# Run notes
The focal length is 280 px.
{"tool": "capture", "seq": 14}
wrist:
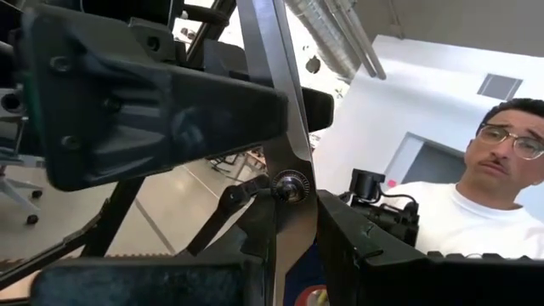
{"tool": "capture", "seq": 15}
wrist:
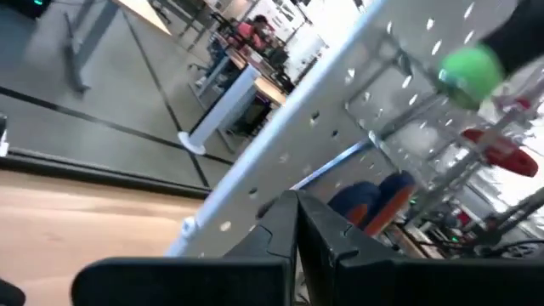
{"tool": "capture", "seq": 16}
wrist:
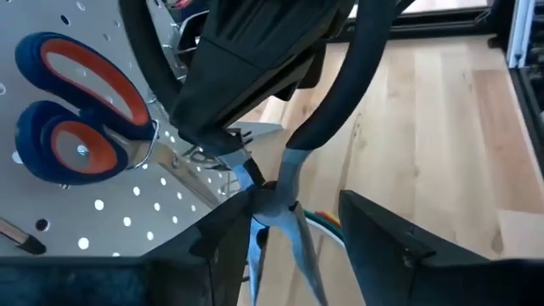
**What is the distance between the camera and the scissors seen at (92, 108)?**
~6.0 in

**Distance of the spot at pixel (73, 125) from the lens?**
~5.5 in

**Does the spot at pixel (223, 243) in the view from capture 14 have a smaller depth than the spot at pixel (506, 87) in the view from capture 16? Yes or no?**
yes

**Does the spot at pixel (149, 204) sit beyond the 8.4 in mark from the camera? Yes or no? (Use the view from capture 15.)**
yes

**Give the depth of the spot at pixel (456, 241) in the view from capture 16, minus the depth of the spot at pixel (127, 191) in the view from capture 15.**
-5.3 in

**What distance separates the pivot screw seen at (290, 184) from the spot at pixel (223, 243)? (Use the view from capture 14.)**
~1.4 in

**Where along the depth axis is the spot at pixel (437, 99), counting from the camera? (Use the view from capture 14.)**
~117.3 in

